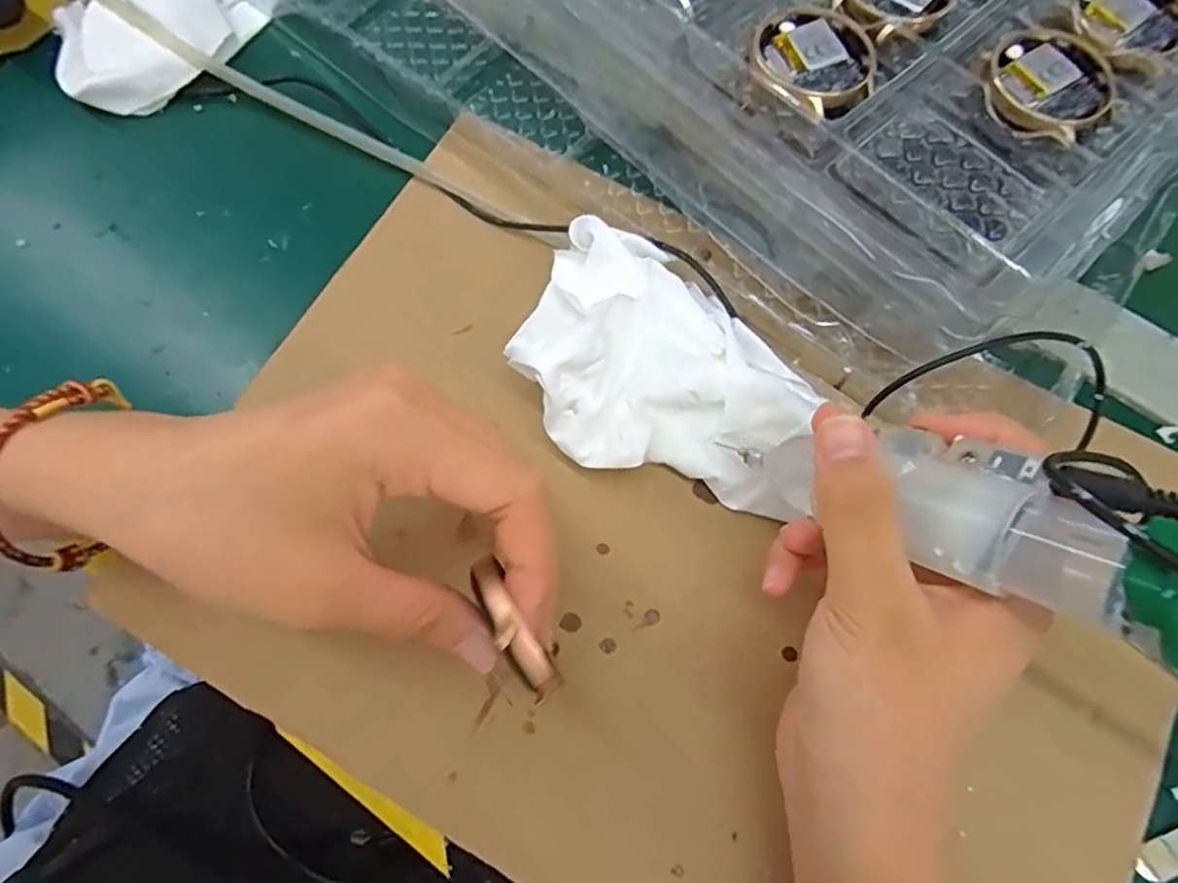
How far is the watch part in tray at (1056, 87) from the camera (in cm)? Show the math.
Endpoints: (982, 87), (1116, 87)
True size ≈ 5.0 cm
Apparent size = 1116 − 982 = 134 px
Focal length ≈ 660 px
Depth = focal length × true size / apparent size = 660 × 5.0 / 134 = 24.6 cm
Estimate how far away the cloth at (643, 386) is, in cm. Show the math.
Endpoints: (507, 361), (790, 509)
True size ≈ 12.0 cm
Apparent size = √((790 − 507)² + (509 − 361)²) = 319 px
Depth = focal length × true size / apparent size = 660 × 12.0 / 319 = 24.8 cm
